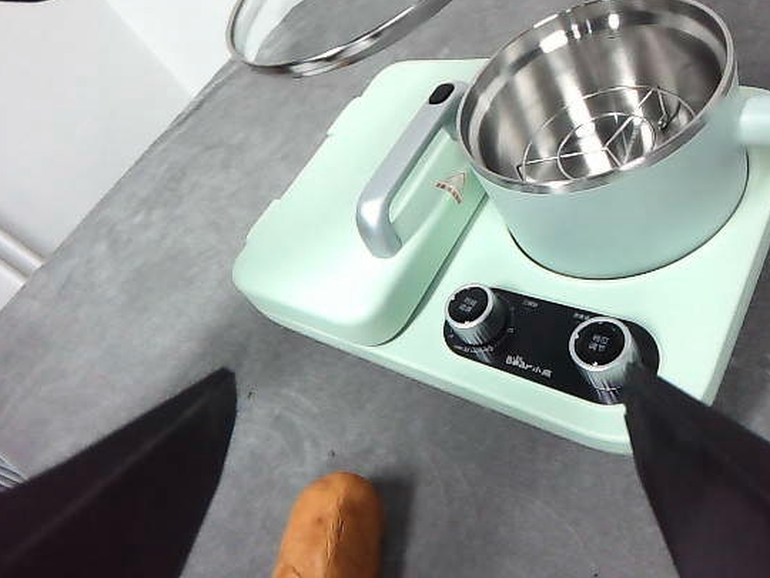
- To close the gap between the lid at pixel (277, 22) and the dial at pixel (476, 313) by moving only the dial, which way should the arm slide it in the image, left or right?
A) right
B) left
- B
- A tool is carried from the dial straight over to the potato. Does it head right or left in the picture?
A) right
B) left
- B
